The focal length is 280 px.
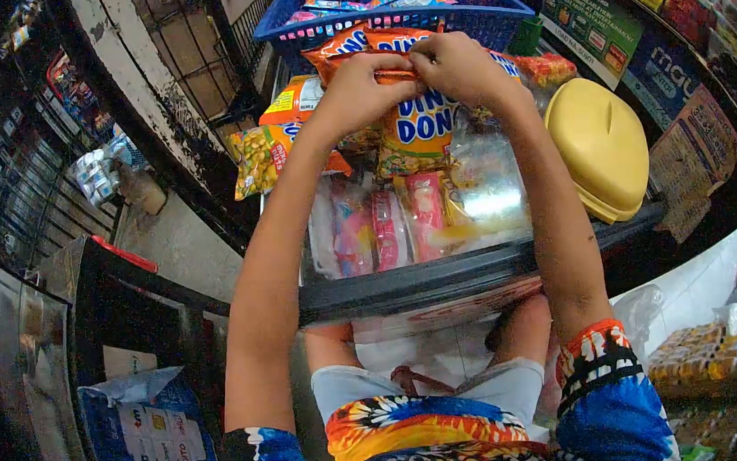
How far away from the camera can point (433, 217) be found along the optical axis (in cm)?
44.6

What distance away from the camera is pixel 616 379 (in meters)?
0.129

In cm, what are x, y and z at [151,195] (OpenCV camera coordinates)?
(-157.1, -23.1, 153.1)

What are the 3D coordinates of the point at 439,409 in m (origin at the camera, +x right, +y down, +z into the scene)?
(0.123, 0.328, 0.417)

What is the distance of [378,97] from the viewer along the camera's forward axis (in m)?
0.227

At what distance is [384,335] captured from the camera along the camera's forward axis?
961 mm

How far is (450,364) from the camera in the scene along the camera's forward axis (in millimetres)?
922

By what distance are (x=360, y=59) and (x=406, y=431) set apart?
49.7cm

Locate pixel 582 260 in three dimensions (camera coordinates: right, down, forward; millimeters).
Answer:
(198, 30, 201)

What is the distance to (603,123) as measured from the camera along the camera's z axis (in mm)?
245

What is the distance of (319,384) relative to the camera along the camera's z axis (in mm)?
515

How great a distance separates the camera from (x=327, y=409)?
1.571 feet

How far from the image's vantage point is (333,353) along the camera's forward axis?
594 millimetres
